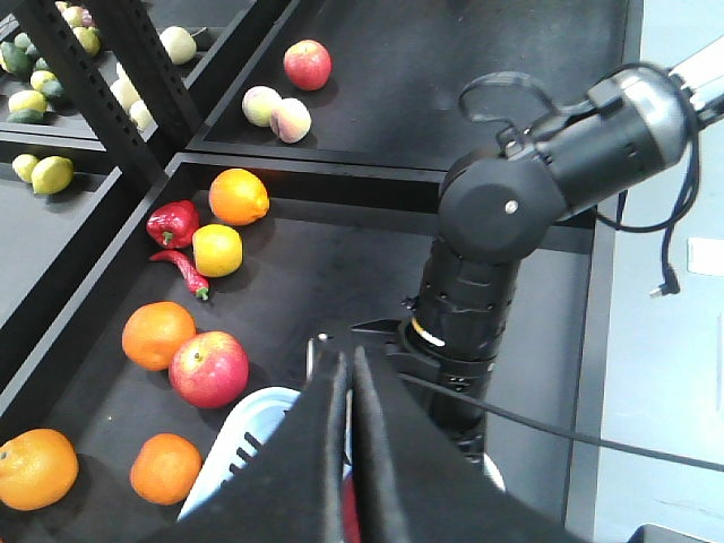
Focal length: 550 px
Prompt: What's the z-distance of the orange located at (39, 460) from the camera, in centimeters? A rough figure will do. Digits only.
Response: 67

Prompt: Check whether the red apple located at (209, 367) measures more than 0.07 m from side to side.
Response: Yes

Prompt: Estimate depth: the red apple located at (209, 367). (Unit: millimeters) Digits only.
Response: 690

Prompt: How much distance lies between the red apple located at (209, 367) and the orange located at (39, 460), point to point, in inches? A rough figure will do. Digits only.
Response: 9

